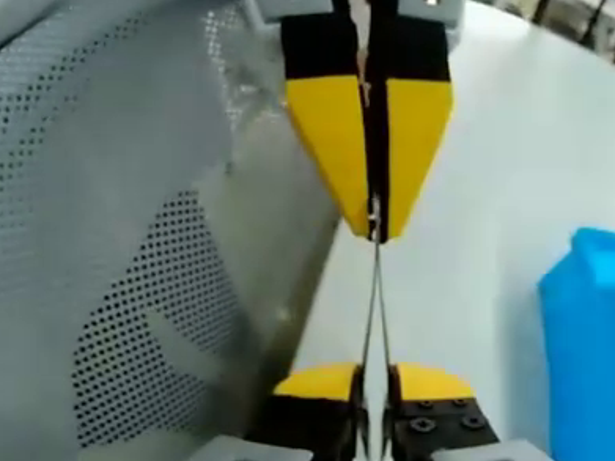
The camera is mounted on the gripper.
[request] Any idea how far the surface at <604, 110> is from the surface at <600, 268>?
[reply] My estimate is 33 centimeters.
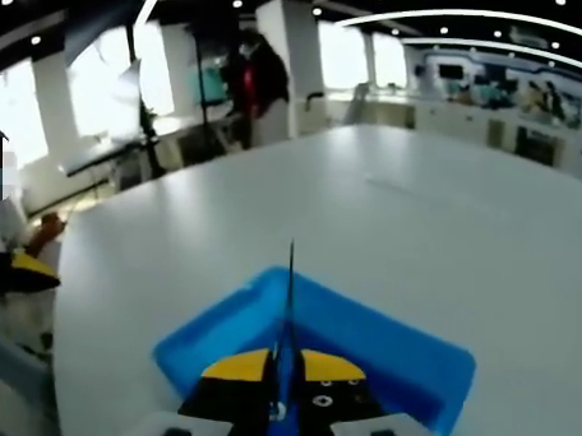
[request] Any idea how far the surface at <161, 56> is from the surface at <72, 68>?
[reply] My estimate is 137 centimeters.
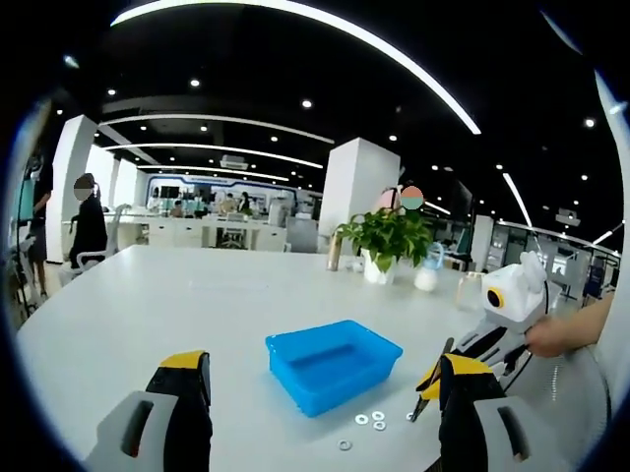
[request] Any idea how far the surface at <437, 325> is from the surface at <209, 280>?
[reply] My estimate is 67 centimeters.
